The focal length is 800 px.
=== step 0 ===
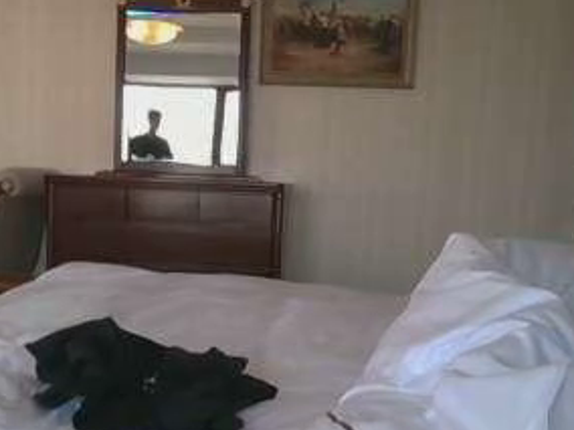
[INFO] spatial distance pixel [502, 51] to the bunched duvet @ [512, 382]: 12.5 ft
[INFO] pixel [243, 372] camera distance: 3.9 ft
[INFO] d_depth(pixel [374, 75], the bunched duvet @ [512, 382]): 11.9 ft
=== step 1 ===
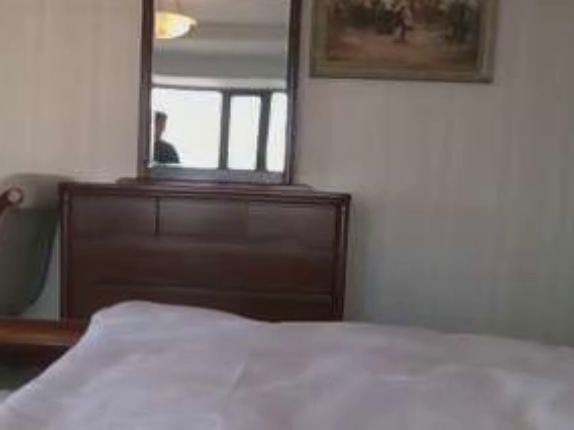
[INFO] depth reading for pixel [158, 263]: 10.2 ft
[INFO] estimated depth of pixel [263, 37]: 11.6 ft
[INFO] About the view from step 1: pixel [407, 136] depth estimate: 11.7 ft
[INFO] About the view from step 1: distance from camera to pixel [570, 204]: 11.7 ft
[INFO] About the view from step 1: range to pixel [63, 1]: 11.7 ft
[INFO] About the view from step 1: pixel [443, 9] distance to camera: 11.6 ft
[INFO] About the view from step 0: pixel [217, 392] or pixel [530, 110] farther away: pixel [530, 110]
